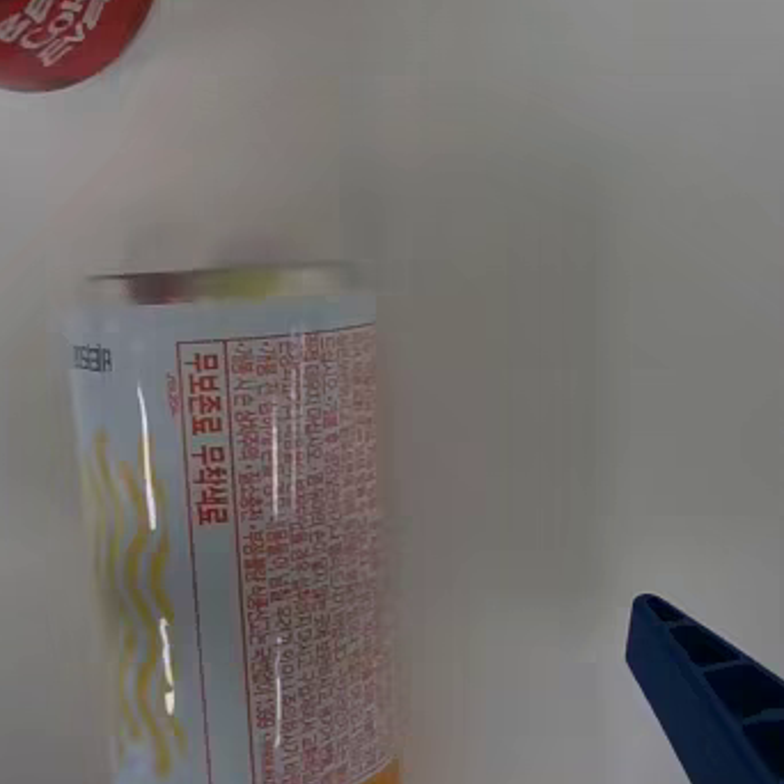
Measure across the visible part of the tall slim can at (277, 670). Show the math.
Actual size ≈ 4.5 cm
Endpoints: (118, 680), (383, 664)
Size in pixels = √((383 - 118)² + (680 - 664)²) = 265 px
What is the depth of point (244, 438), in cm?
13.3
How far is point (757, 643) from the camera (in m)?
0.174
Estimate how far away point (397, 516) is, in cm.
18.2
